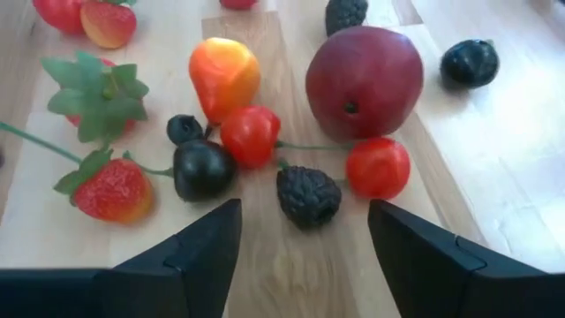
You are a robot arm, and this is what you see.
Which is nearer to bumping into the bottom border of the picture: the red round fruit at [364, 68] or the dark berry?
the dark berry
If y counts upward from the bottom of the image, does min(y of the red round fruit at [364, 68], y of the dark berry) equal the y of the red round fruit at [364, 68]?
no
